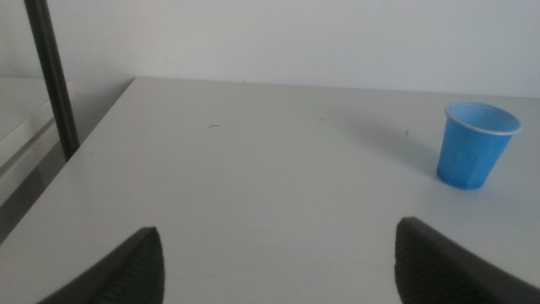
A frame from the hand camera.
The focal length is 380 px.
Q1. Give the depth of the dark upright pole at (50,76) relative to the camera. Report lengths in inches. Round it.
A1. 15

Q2. What size is the cup at (474,143) along its longest edge in inches? Round it.
A2. 4

Q3. Depth to the cup at (474,143), please. Report lengths in inches. Round it.
A3. 15

